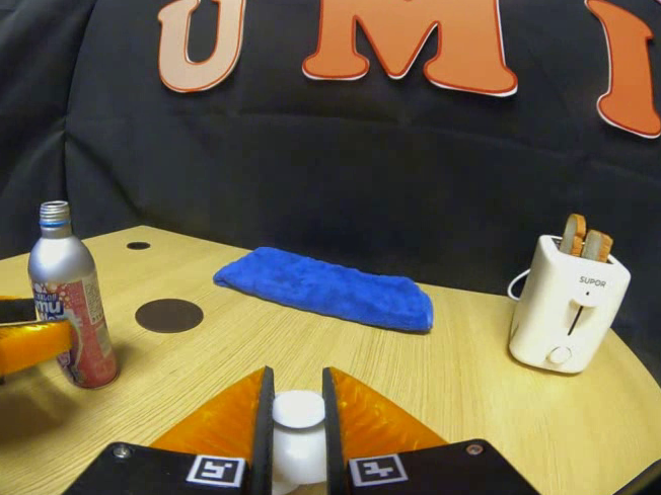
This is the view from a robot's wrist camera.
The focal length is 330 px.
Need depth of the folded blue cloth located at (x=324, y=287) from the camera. 0.500 m
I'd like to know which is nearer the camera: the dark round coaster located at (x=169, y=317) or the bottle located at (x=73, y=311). the bottle
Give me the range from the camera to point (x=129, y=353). 0.289 m
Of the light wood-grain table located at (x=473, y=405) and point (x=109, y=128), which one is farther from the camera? point (x=109, y=128)
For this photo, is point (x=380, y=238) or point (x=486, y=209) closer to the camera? point (x=486, y=209)
